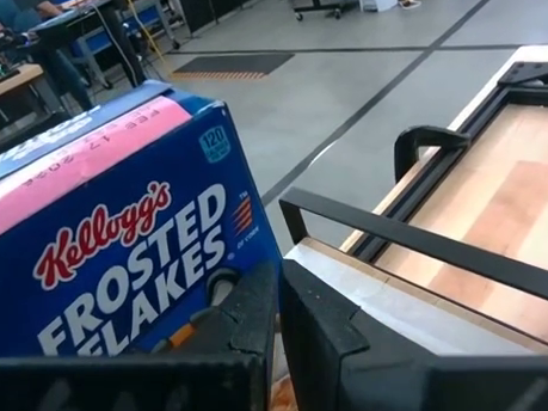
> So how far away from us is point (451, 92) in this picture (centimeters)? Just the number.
230.5
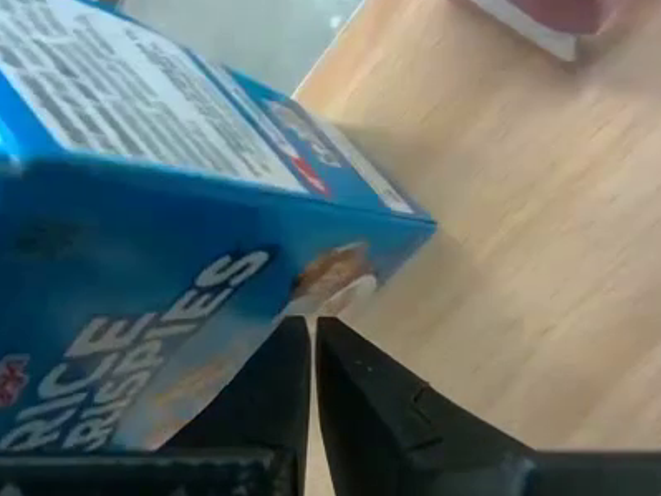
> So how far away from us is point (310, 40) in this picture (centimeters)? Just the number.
121.0
